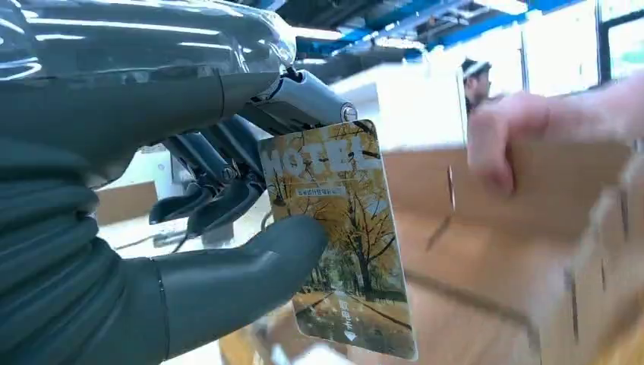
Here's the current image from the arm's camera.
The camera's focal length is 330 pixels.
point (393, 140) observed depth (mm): 475
